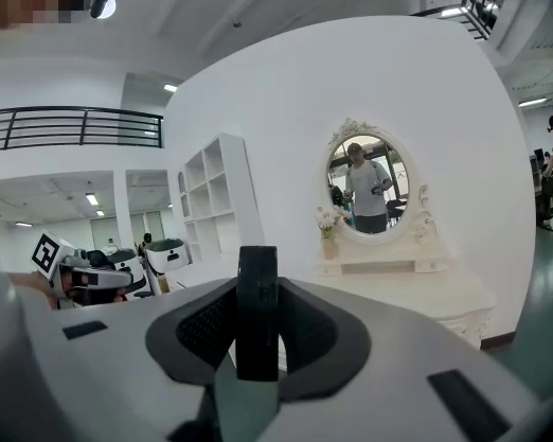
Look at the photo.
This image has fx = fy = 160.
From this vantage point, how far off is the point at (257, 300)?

~83 millimeters.

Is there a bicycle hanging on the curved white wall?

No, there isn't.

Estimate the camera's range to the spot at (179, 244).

~2005 millimeters.

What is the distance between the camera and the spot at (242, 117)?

~1257 millimeters.

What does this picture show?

A wide-angle view past a dark gripper shows a bright white room with an ornate vanity and oval mirror, an empty white shelf unit, and a person reflected in the mirror.

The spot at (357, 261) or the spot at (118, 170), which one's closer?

The spot at (357, 261).

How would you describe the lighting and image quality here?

The room is brightly lit, and the picture is a little soft with strong wide-angle distortion.

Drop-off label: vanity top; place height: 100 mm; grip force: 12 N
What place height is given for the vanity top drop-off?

The place height is 100 mm.

